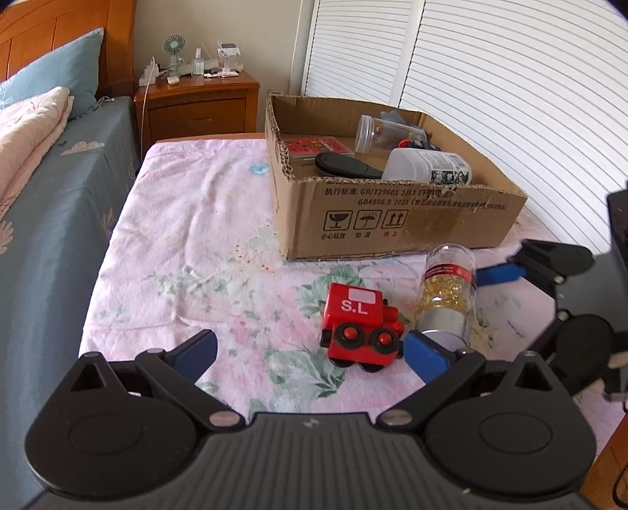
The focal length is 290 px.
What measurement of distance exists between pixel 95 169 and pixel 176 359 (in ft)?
2.038

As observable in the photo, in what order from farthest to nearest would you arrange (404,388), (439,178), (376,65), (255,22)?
(255,22), (376,65), (439,178), (404,388)

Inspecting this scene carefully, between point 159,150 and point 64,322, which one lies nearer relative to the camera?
point 64,322

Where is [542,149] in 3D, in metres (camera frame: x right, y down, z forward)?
(0.450, -0.221, 0.402)

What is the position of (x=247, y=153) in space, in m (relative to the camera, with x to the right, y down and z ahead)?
(-0.084, -0.144, 0.358)

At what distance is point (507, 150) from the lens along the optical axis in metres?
0.480

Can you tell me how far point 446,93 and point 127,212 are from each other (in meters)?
0.717

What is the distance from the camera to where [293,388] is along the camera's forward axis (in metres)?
0.166

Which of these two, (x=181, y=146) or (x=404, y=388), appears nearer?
(x=404, y=388)

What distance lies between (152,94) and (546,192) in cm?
117.0

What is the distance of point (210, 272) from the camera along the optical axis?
0.712 feet

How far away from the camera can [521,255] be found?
0.205 metres

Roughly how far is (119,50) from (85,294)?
102.5 centimetres

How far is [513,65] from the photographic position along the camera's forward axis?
383 millimetres

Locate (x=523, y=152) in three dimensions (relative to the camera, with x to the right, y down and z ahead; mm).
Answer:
(431, -226, 444)

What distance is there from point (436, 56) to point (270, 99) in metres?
0.544

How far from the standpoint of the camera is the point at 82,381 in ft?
0.217

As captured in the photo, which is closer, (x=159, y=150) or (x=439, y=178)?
(x=439, y=178)

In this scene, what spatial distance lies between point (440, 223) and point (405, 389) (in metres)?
0.143

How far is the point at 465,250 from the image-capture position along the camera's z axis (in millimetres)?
216

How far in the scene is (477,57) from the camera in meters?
0.455

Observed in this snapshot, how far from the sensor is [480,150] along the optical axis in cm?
54.8

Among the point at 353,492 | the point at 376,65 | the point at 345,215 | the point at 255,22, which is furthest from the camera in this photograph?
the point at 255,22
